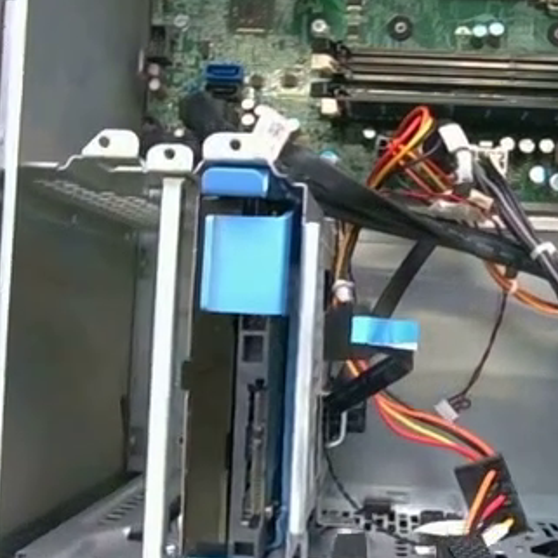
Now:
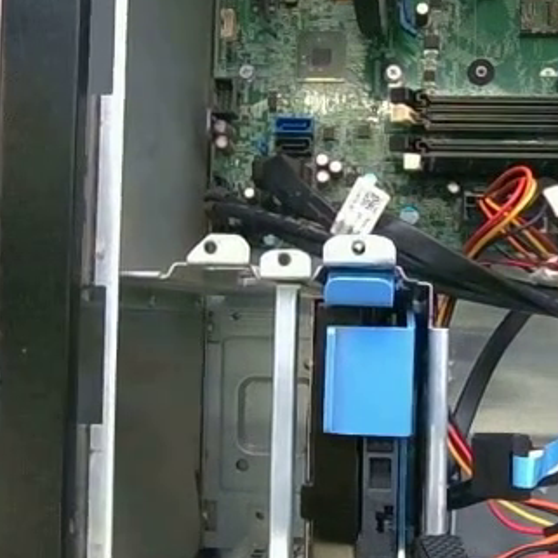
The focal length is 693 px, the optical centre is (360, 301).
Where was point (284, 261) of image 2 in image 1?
[169, 155]
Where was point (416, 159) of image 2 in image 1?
[332, 103]
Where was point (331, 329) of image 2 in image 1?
[209, 217]
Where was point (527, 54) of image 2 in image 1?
[444, 13]
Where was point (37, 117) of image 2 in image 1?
out of view
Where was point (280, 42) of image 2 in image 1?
out of view
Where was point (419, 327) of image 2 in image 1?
[292, 219]
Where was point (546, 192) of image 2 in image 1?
[442, 129]
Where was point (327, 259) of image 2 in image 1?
[207, 155]
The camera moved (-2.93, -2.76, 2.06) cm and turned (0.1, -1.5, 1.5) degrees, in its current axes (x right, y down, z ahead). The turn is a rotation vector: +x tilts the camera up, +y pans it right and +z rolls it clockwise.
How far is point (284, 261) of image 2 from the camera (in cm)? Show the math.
Match in image 1: (169, 155)
Lens distortion: small
With the camera's turn undone = (169, 155) rotated by (-0.1, 1.5, -1.5) degrees = (185, 162)
Disparity in x = 185 − 284 = -99 px
Pixels from centre = 185 − 360 = -175 px
Depth = (focal length × move right − pixels from centre × move ahead) ÷ disparity = (693 × (-2.93) − (-175) × 2.06) ÷ (-99) = (-2030.49 − (-360.5)) ÷ (-99) = -1669.99 ÷ (-99) = 16.9 cm
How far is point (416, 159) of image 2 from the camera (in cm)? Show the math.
Match in image 1: (332, 103)
Lens distortion: small
With the camera's turn undone = (332, 103) rotated by (-0.1, 1.5, -1.5) degrees = (345, 105)
Disparity in x = 345 − 416 = -71 px
Pixels from centre = 345 − 360 = -15 px
Depth = (focal length × move right − pixels from centre × move ahead) ÷ disparity = (693 × (-2.93) − (-15) × 2.06) ÷ (-71) = (-2030.49 − (-30.9)) ÷ (-71) = -1999.59 ÷ (-71) = 28.2 cm
